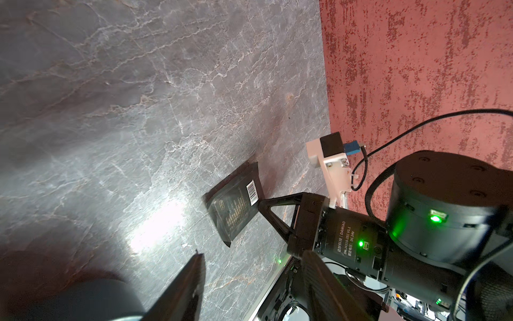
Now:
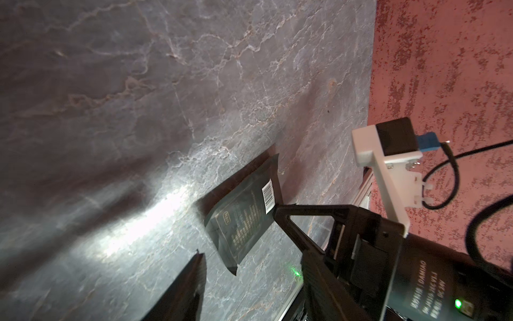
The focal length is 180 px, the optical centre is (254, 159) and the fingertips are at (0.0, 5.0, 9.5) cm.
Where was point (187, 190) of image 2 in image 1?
[178, 169]
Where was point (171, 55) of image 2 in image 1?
[167, 82]
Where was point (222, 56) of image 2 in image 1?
[200, 81]
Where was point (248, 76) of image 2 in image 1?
[219, 93]
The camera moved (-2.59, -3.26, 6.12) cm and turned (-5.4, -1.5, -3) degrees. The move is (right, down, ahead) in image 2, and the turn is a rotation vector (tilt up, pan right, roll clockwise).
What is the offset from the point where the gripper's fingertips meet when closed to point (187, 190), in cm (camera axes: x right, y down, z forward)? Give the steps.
Same point in image 1: (178, 169)
Lens distortion: small
With the camera's turn undone = (178, 169) rotated by (5.4, 1.5, 3) degrees = (184, 148)
Disparity in y = 148 - 190 = -42 px
Pixels from centre = 148 - 159 = -11 px
Depth = (focal length * move down - pixels from centre * move ahead) / disparity = (180 * (-3.26) - (-11) * 6.12) / (-42) = (-586.8 - (-67.32)) / (-42) = -519.48 / (-42) = 12.4 cm
Right of the camera = (x - centre x) * depth / focal length = (187 - 254) * 12.4 / 180 = -4.6 cm
Down from the camera = (y - centre y) * depth / focal length = (190 - 159) * 12.4 / 180 = 2.1 cm
From the fingertips = (right, down, depth) - fingertips = (-4.6, 2.1, 12.4) - (0.0, 5.0, 9.5) = (-4.6, -2.9, 2.9) cm
Between the fingers? no
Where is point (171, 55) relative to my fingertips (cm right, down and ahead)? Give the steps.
Same point in image 1: (167, 82)
Lens distortion: small
With the camera's turn undone = (167, 82) rotated by (5.4, 1.5, 3) degrees = (173, 58)
Disparity in y = 58 - 55 = 3 px, too small to triangulate
Depth by eye ≈ 10.1 cm
Right of the camera ≈ -4.6 cm
Down from the camera ≈ -5.4 cm
From the fingertips = (right, down, depth) - fingertips = (-4.6, -5.4, 10.1) - (0.0, 5.0, 9.5) = (-4.6, -10.4, 0.6) cm
Between the fingers? no
